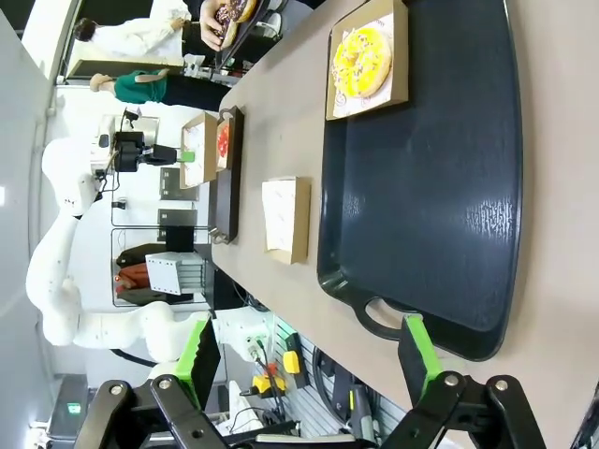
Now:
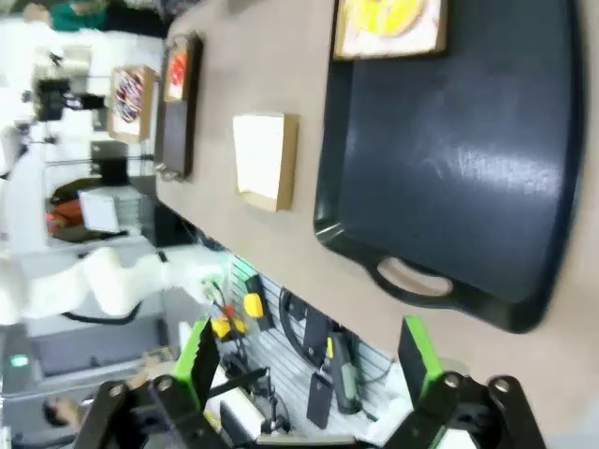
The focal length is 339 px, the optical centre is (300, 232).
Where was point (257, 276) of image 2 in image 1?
[296, 335]
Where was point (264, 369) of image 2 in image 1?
[295, 422]
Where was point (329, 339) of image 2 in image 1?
[351, 391]
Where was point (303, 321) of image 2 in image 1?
[333, 376]
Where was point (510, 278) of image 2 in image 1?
[479, 308]
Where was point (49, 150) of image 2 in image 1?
[117, 214]
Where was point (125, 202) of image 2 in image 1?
[188, 266]
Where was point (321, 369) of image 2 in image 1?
[347, 423]
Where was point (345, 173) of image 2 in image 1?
[343, 225]
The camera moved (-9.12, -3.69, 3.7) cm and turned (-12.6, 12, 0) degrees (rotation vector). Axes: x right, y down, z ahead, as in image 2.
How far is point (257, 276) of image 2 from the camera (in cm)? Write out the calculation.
In image 1: (296, 335)
Lens distortion: small
Without the rotation = (296, 335) rotated by (12.6, -12, 0) degrees = (225, 259)
Disparity in x = 225 − 257 = -32 px
Pixels from centre = 225 − 300 = -75 px
Depth = (focal length × move right − pixels from centre × move ahead) / disparity = (339 × (-9.12) − (-75) × 3.7) / (-32) = (-3091.68 − (-277.5)) / (-32) = -2814.18 / (-32) = 87.9 cm
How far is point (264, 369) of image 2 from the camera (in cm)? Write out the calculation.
In image 1: (295, 422)
Lens distortion: too large to triangulate
Depth by eye ≈ 76.6 cm
